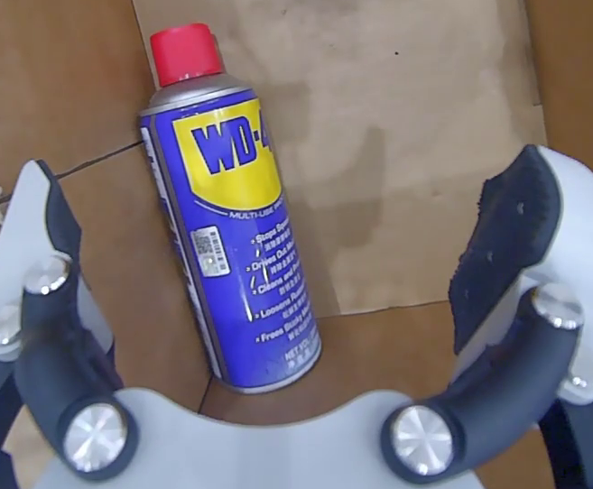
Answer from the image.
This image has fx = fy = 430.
1. depth of the point at (289, 13)
In cm, please. Digits only.
22.7
2. Which is nearer in depth, the point at (73, 95) or the point at (179, 2)?
point at (73, 95)
3. Estimate depth: the point at (501, 265). In cm, please. Digits only.
9.0
4. So how far away from us is the point at (219, 144) in this picture (cm)? Digits only.
20.0
5. Less than 39 centimetres between the lens and the point at (354, 139)? Reply YES or NO.
YES
